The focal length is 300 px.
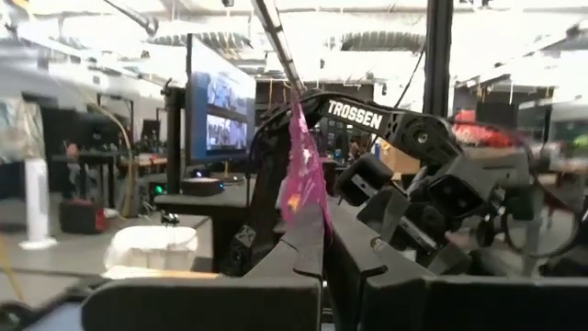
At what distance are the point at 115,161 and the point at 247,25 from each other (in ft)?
8.919

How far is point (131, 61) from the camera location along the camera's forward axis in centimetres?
482.0

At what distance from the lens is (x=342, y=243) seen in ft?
0.259

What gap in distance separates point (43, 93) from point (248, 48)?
2.883 m

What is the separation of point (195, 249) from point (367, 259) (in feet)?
6.217

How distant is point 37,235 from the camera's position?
3246 mm

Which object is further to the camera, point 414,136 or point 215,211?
point 215,211

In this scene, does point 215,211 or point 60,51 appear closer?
point 215,211

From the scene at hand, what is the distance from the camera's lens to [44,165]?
10.937 ft

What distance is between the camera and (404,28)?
4.181 metres

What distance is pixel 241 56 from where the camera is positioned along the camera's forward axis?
467.8cm

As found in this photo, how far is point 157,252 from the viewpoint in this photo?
1621mm

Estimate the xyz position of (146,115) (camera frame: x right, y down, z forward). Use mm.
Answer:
(-2533, -900, 5013)

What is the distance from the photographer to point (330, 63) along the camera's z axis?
15.572 feet

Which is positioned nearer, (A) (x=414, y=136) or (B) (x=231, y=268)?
(A) (x=414, y=136)

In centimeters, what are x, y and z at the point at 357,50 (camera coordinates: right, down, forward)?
(96.3, -185.2, 464.3)

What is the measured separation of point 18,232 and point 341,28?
16.220 ft
